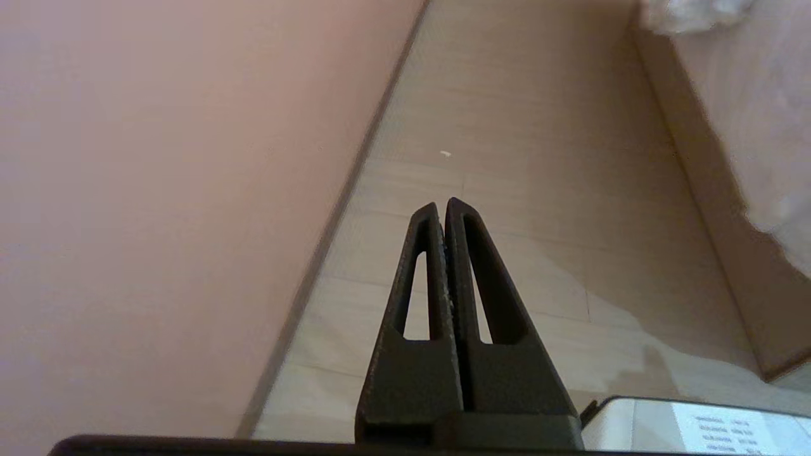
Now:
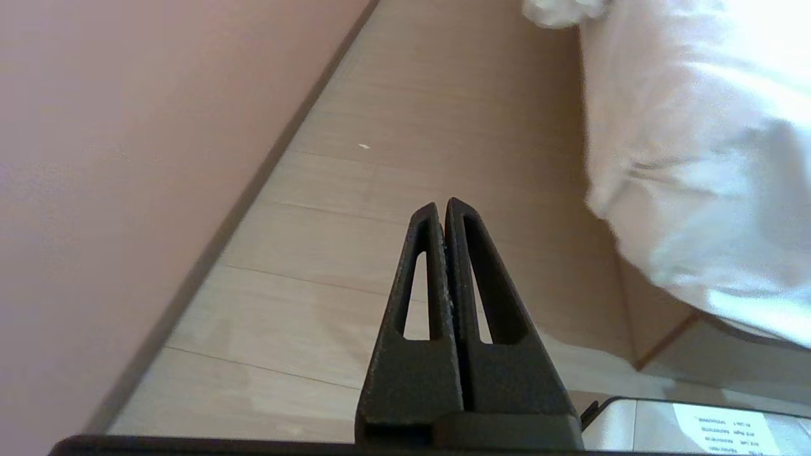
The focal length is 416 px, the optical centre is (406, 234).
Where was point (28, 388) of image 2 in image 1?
[198, 411]
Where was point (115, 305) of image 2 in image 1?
[254, 322]
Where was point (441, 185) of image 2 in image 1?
[528, 192]
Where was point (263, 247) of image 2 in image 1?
[364, 258]
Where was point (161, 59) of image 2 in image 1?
[299, 67]
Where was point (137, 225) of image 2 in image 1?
[273, 239]
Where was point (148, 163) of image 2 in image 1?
[284, 174]
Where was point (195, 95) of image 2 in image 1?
[317, 104]
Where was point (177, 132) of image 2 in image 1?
[304, 141]
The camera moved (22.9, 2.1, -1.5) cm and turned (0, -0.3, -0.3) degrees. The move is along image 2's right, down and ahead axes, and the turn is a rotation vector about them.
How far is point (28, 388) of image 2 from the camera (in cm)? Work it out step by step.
Same point in image 1: (198, 411)
Lens distortion: small
With the camera's turn undone = (198, 411) rotated by (0, 0.3, 0.3) degrees = (200, 409)
Shift in x = 200 - 28 = 172 px
Pixels from centre = 200 - 406 = -206 px
Depth = (focal length * move right - pixels from centre * move ahead) / shift = (416 * 22.9 - (-206) * (-1.5)) / 172 = (9526.4 - 309) / 172 = 9217.4 / 172 = 53.6 cm
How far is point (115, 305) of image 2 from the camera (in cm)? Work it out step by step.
Same point in image 1: (254, 322)
Lens distortion: small
With the camera's turn undone = (254, 322) rotated by (0, 0.3, 0.3) degrees = (256, 321)
Shift in x = 256 - 115 = 141 px
Pixels from centre = 256 - 406 = -150 px
Depth = (focal length * move right - pixels from centre * move ahead) / shift = (416 * 22.9 - (-150) * (-1.5)) / 141 = (9526.4 - 225) / 141 = 9301.4 / 141 = 66.0 cm
